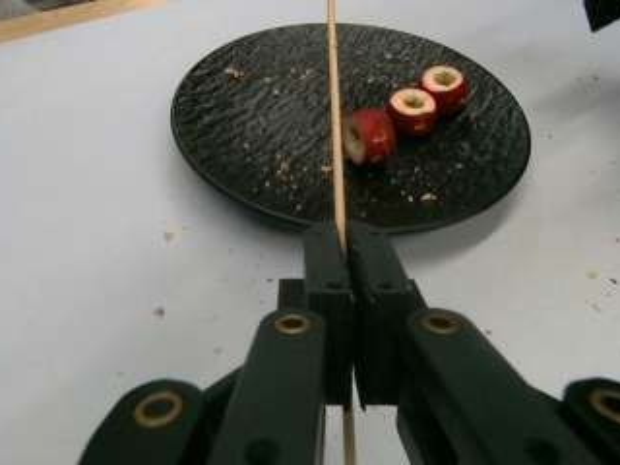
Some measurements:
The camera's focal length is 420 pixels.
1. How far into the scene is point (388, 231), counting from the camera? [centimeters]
I'd estimate 18.5cm.
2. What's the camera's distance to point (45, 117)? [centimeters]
Maybe 26.1cm.
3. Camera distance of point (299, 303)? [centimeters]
8.7cm, roughly.
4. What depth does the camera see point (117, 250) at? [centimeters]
It's about 19.8cm away.
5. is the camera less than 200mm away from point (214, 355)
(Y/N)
Y
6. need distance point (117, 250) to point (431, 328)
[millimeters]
Best guess: 171mm.
